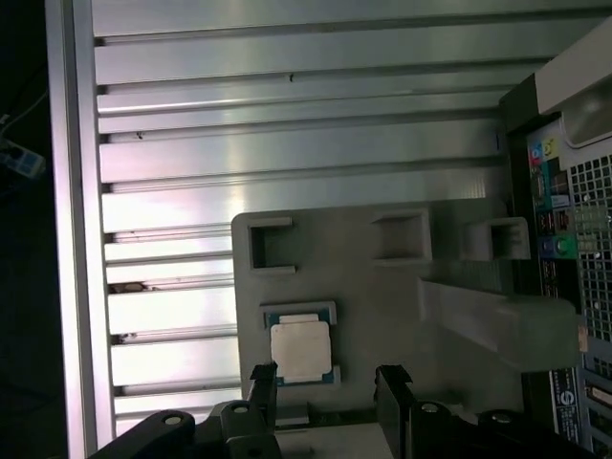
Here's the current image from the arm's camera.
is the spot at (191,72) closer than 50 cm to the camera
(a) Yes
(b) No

a

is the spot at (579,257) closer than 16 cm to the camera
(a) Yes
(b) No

b

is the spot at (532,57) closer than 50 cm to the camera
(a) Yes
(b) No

a

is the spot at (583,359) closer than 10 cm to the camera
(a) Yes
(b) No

b

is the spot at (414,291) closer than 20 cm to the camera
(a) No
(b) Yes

a

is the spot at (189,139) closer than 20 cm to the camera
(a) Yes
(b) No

b

